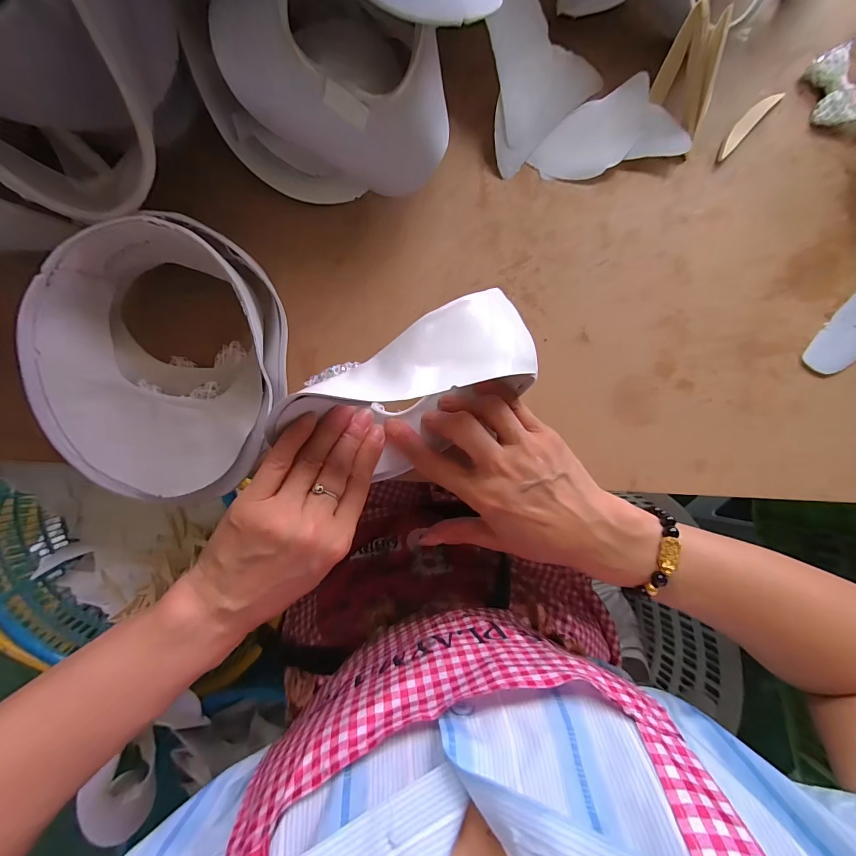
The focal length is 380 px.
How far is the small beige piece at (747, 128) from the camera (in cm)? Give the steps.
Edge pixels: (782, 92), (716, 162)
True span ~ 7.5 cm
Span in pixels = sqrt((782 - 716)**2 + (162 - 92)**2) = 96 px
Distance = focal length * true span / span in pixels = 380 * 7.5 / 96 = 29.7 cm
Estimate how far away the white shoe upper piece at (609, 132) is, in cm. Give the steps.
Edge pixels: (543, 178), (664, 109)
True span ~ 10.5 cm
Span in pixels = sqrt((664 - 543)**2 + (178 - 109)**2) = 139 px
Distance = focal length * true span / span in pixels = 380 * 10.5 / 139 = 28.7 cm
